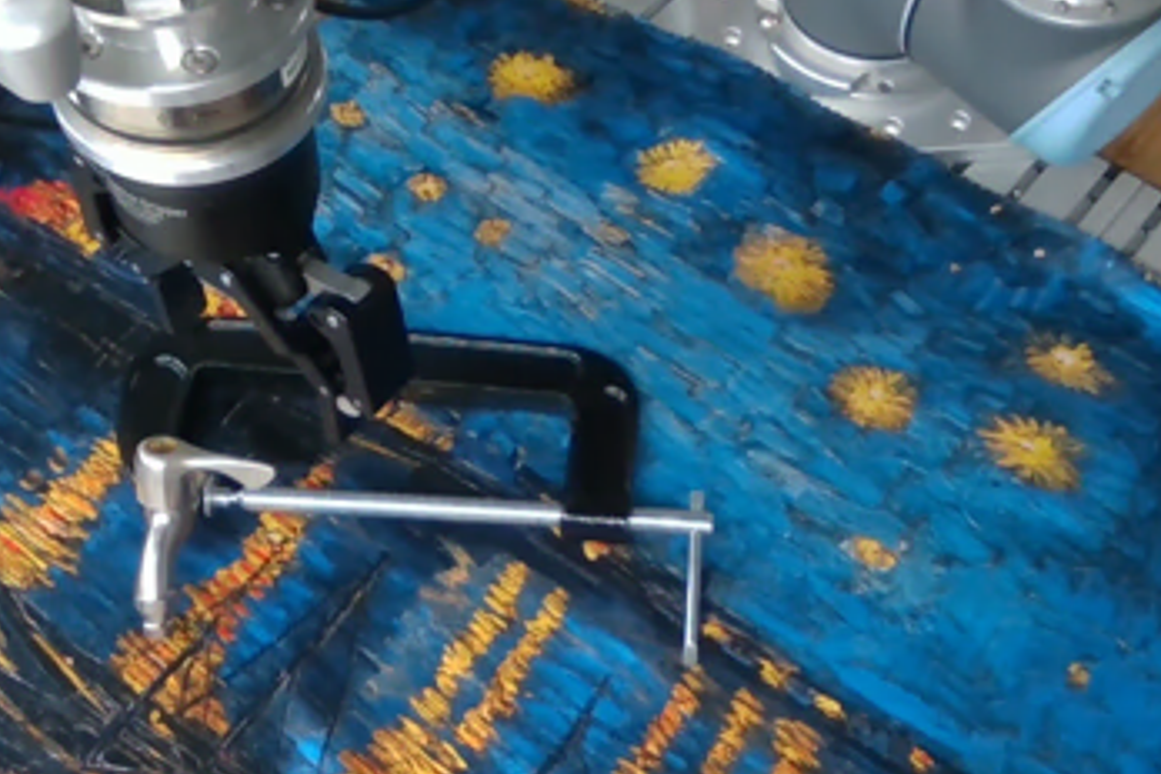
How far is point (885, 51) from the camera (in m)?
0.980
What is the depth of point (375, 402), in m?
0.572
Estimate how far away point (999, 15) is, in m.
0.851
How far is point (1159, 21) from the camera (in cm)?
83.5
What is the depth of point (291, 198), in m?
0.523
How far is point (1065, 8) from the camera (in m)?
0.822
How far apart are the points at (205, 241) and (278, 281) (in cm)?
3.6
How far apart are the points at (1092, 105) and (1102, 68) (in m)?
0.020
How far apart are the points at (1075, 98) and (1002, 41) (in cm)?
5.2
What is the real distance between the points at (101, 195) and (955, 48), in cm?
53.4
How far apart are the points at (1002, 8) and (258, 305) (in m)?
0.497
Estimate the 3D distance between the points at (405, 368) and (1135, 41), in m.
0.497
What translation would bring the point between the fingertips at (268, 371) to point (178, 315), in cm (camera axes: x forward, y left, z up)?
0.2, 3.8, 2.4
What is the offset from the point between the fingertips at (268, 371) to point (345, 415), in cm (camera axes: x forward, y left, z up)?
-3.8, -3.7, -2.1
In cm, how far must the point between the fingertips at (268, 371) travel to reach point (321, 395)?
5.9
